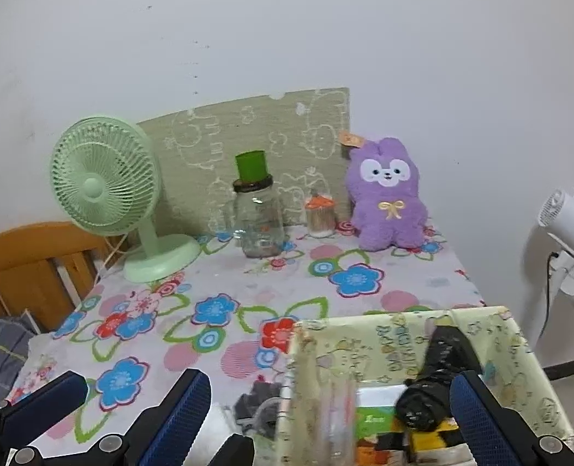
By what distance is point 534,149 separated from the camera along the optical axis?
59.9 centimetres

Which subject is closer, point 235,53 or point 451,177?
point 235,53

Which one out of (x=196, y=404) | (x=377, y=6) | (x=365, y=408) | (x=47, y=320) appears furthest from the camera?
(x=47, y=320)

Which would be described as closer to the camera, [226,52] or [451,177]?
[226,52]

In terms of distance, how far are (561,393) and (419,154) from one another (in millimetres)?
1103

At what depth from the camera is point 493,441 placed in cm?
6.4

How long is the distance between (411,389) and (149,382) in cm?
31.7

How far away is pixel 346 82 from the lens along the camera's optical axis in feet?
1.985

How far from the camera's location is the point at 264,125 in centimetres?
65.7

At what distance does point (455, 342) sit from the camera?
0.236 meters

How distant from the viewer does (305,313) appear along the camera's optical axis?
0.446 m

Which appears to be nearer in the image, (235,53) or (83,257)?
(235,53)

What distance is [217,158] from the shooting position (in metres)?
0.694

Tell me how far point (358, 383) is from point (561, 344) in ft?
3.563

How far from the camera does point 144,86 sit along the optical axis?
634 millimetres

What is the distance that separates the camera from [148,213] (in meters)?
0.550

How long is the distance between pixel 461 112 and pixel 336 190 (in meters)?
0.317

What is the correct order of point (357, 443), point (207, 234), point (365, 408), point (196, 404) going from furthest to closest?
point (207, 234) → point (365, 408) → point (357, 443) → point (196, 404)

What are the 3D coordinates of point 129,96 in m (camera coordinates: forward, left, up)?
(0.643, 0.351, 0.310)

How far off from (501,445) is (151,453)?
91 millimetres

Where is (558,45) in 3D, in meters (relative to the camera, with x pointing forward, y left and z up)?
(0.482, -0.577, 0.464)

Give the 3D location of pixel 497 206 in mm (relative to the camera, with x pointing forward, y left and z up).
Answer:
(668, -481, 77)

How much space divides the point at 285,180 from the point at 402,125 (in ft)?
0.876
